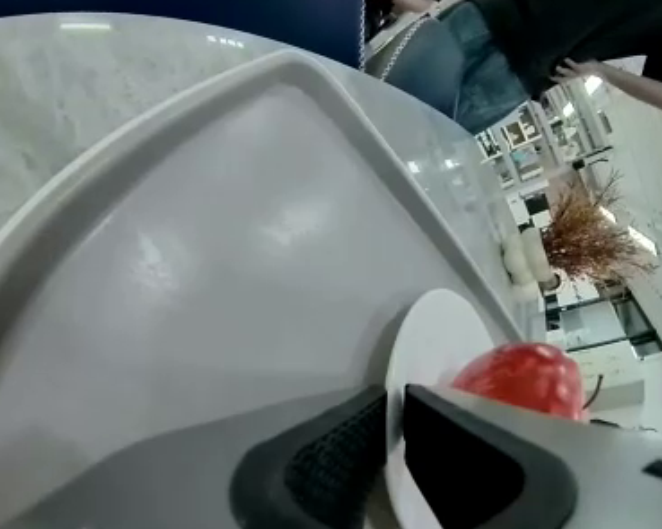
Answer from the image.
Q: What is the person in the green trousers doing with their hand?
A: The trousers are blue denim, not green.
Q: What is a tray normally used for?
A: A tray is normally used for holding or carrying items such as food and dishes.
Q: How far back from the lens is the point at [458, 262]? Round it.
A: It's roughly 21 cm from the lens.
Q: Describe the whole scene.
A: A dark gripper is close to a white, round-edged object next to something red and shiny, above a large pale tray on a glossy surface. The view is tilted, and a person in a dark top and blue jeans stands nearby. In the background there are shelves, dried reddish-brown branches and bright lights in a white room.
